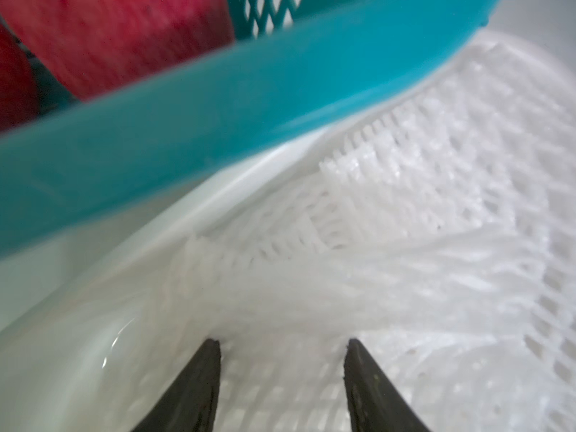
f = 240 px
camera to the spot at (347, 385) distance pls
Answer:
The depth is 92 mm.
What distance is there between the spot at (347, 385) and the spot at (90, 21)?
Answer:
Around 136 mm.
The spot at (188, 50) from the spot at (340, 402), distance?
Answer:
Just about 148 mm.
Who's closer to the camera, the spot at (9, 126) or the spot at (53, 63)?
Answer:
The spot at (53, 63), I think.
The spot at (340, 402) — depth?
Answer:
Approximately 112 mm.
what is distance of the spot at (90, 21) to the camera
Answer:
It's about 65 mm away.
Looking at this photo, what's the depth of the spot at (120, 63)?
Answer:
The camera is 74 mm from the spot at (120, 63).
